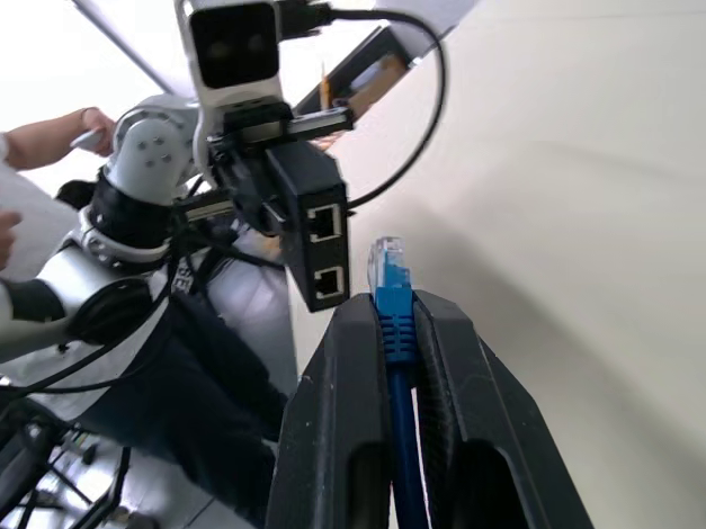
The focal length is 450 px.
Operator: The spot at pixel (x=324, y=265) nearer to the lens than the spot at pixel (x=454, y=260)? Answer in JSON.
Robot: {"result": true}
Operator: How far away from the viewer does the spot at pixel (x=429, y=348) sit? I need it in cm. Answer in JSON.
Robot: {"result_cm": 7.3}
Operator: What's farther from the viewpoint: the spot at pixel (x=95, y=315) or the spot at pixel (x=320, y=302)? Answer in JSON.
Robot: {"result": "spot at pixel (x=95, y=315)"}
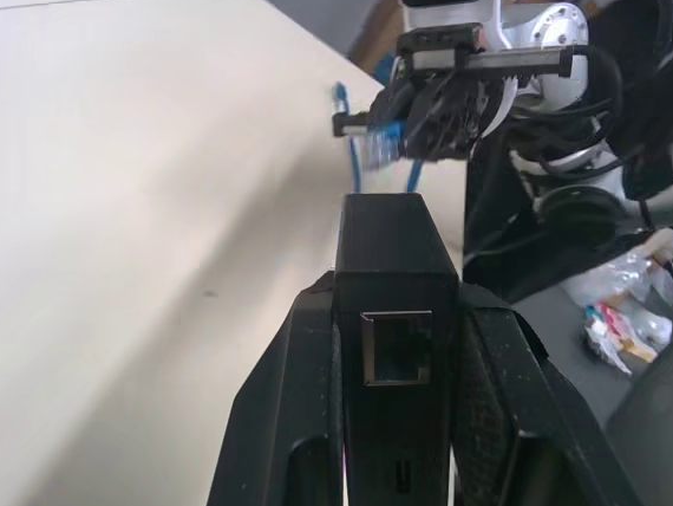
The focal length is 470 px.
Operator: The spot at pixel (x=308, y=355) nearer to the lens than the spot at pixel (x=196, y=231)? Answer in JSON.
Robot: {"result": true}
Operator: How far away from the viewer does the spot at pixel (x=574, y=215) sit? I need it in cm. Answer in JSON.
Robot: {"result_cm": 35.9}
